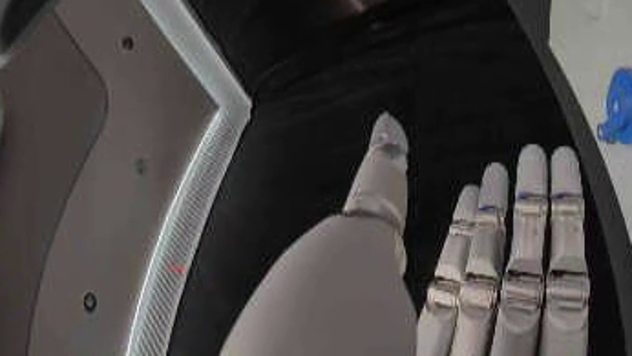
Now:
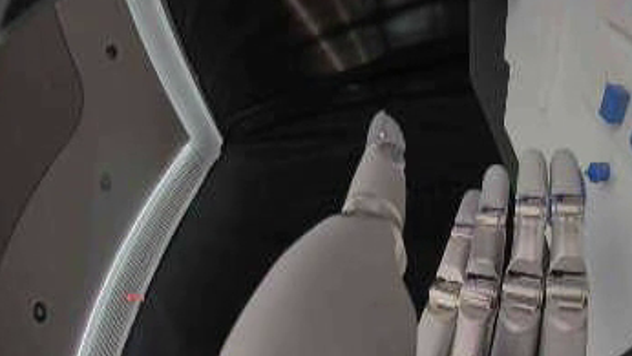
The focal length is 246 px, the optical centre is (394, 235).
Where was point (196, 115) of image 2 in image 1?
[222, 83]
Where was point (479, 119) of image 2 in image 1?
[515, 44]
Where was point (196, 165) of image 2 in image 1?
[228, 130]
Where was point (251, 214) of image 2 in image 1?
[287, 168]
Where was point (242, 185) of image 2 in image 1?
[275, 142]
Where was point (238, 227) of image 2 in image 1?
[276, 183]
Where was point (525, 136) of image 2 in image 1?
[572, 48]
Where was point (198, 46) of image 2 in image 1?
[214, 17]
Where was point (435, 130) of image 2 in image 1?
[469, 59]
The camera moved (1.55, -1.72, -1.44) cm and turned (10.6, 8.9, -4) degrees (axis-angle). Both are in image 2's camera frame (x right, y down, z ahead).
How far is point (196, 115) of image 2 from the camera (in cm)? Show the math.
In image 1: (222, 83)
Lens distortion: too large to triangulate
Estimated depth ~ 127.6 cm
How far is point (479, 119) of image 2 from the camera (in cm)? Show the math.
In image 1: (515, 44)
Lens distortion: too large to triangulate
Estimated depth ~ 106.7 cm
